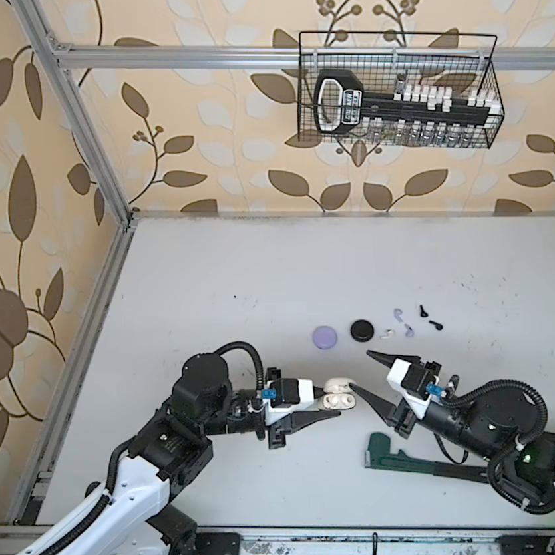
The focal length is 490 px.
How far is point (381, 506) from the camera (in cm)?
83.4
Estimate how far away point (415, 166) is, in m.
1.153
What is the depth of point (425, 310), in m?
1.043
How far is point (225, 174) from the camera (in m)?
1.176
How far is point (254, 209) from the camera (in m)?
1.254
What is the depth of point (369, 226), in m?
1.225
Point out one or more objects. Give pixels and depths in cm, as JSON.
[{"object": "purple round charging case", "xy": [323, 337], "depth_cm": 100.4}, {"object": "purple earbud", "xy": [398, 311], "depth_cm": 104.2}, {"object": "black round charging case", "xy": [362, 331], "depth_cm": 100.6}, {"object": "black socket set holder", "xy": [411, 113], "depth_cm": 84.4}]
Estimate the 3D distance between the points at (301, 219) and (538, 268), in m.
0.573
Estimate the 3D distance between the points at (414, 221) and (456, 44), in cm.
42.7
